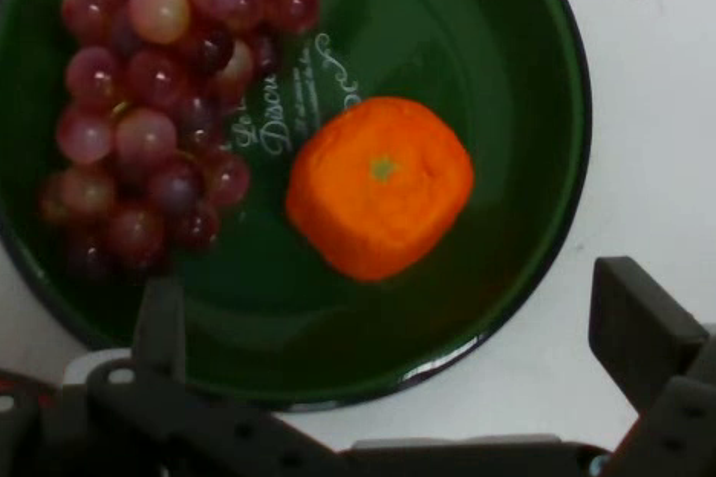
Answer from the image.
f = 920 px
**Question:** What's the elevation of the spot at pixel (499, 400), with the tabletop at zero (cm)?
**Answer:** 0.0 cm

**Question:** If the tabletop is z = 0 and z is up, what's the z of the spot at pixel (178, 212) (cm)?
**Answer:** 3.9 cm

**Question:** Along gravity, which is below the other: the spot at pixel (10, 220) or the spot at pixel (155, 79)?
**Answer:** The spot at pixel (10, 220)

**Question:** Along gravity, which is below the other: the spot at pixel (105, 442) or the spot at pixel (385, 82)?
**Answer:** The spot at pixel (385, 82)

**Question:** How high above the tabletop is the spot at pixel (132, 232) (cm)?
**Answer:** 3.9 cm

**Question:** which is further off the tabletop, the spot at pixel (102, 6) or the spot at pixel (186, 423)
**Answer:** The spot at pixel (186, 423)

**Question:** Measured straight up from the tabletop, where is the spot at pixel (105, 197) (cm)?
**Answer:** 4.0 cm

